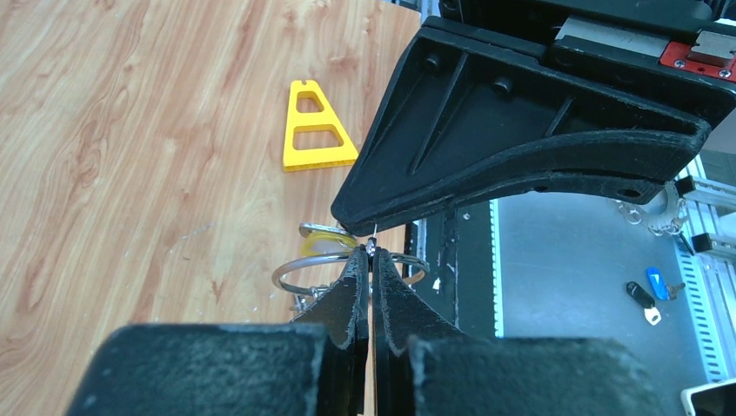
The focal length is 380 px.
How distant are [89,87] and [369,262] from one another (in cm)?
47.1

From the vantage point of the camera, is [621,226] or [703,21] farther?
[621,226]

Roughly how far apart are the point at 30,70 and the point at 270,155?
0.276m

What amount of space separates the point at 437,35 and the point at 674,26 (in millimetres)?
71

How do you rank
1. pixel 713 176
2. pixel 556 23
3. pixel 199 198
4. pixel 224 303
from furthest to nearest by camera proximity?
pixel 713 176, pixel 199 198, pixel 224 303, pixel 556 23

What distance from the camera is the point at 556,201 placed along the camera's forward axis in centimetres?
56.6

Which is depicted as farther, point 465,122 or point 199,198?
point 199,198

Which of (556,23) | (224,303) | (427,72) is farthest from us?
(224,303)

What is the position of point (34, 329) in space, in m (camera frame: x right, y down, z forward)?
(-0.301, 0.110, 0.341)

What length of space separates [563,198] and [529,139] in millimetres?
505

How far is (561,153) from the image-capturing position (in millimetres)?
120

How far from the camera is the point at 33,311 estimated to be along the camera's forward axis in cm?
34.6

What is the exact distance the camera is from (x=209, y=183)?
43.3 cm

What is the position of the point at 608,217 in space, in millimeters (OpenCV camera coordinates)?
(381, 15, 584)

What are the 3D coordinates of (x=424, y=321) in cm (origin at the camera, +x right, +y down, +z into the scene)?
(1.2, 2.4, 8.0)

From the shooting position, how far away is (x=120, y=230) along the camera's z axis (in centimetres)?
39.0

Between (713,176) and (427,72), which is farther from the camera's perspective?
(713,176)

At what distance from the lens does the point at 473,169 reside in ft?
0.435

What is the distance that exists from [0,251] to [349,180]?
0.396 meters

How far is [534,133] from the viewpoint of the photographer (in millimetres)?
130

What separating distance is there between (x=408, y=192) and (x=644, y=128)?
0.078 meters

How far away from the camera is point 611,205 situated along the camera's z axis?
595mm

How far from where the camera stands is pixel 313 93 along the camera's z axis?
506 millimetres
